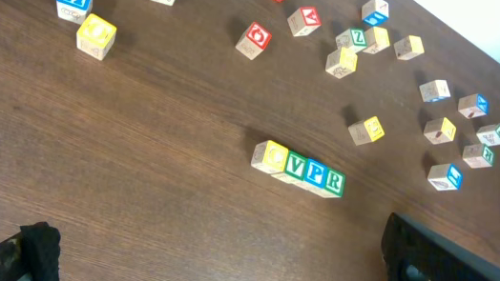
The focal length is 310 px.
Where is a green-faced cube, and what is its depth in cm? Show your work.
Location: (351, 38)
Edges: (336, 40), (365, 40)
Size in pixels = 365 - 336 = 29 px
True size ~ 4.4 cm
Distance from the camera = focal length * true size / size in pixels = 310 * 4.4 / 29 = 47.0 cm
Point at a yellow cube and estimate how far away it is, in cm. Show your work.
Location: (97, 31)
Edges: (86, 52), (104, 21)
Size in pixels = sqrt((104 - 86)**2 + (52 - 21)**2) = 36 px
True size ~ 3.9 cm
Distance from the camera = focal length * true size / size in pixels = 310 * 3.9 / 36 = 33.6 cm
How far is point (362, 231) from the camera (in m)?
0.430
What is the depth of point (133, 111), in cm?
34.4
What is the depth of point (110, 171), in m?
0.320
